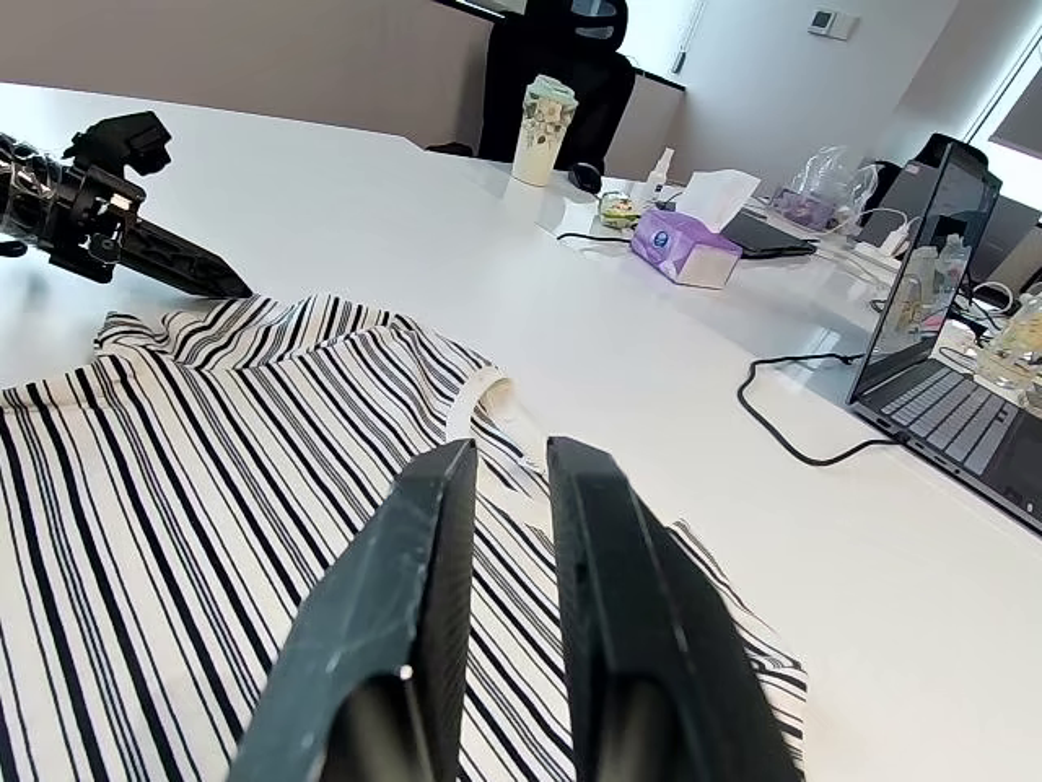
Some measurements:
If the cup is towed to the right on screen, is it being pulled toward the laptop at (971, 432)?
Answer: yes
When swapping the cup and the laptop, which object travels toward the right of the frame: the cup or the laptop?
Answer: the cup
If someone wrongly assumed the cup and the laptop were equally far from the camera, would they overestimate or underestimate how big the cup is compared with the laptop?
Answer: underestimate
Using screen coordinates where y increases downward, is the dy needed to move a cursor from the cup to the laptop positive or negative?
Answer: positive
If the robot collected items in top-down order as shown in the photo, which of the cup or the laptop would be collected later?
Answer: the laptop
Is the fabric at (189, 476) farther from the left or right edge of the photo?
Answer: right
